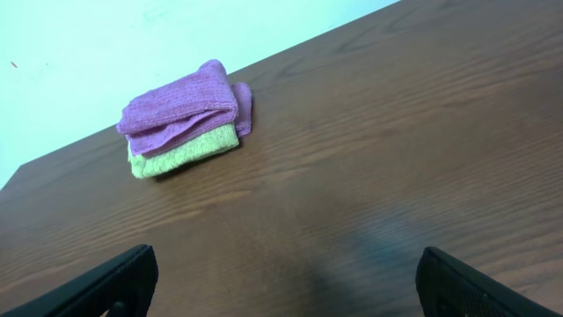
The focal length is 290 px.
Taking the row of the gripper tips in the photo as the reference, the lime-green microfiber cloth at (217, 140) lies above it.
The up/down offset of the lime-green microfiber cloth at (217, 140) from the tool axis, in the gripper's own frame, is 2.8 in down.
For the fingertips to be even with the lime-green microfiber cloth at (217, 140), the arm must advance 10.9 in.
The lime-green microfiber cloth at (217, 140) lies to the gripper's left.
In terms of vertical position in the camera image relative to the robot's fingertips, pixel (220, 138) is further up.
